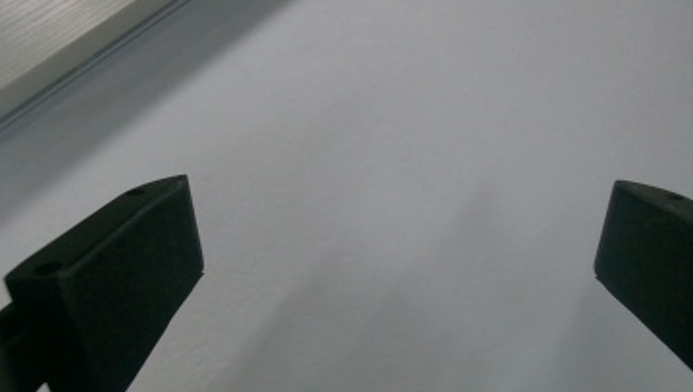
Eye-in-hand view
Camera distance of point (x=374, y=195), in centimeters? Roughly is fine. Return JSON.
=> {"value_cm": 15}
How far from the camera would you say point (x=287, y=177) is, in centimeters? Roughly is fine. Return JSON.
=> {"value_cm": 16}
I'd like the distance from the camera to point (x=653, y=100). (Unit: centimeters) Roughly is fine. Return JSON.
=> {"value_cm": 16}
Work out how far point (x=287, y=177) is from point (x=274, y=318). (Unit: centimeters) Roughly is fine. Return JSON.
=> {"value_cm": 5}
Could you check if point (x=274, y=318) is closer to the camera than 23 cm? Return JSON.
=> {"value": true}
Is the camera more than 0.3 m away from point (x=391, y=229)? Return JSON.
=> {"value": false}
